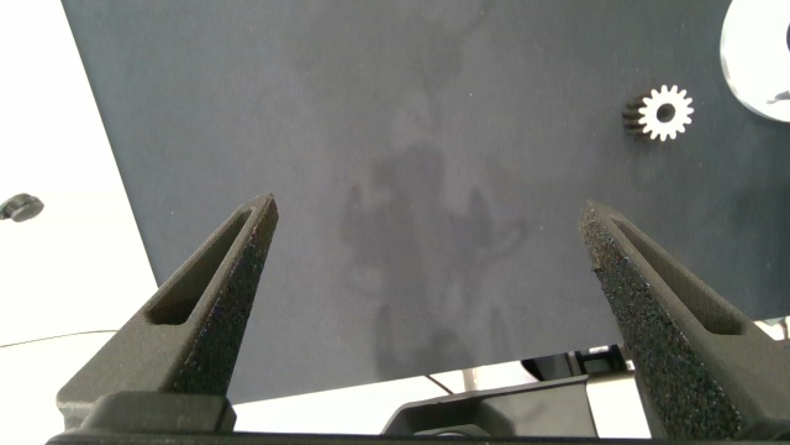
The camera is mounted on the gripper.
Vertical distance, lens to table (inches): 14.0
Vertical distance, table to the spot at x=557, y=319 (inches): 0.0
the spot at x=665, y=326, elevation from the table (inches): 10.9
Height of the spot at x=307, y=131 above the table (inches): 0.0
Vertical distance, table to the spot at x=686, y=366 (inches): 11.2
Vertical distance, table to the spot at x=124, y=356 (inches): 11.6
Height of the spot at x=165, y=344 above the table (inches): 11.5
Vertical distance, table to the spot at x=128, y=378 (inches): 11.7
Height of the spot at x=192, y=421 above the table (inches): 12.0
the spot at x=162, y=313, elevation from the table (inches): 11.2
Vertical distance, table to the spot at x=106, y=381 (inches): 11.8
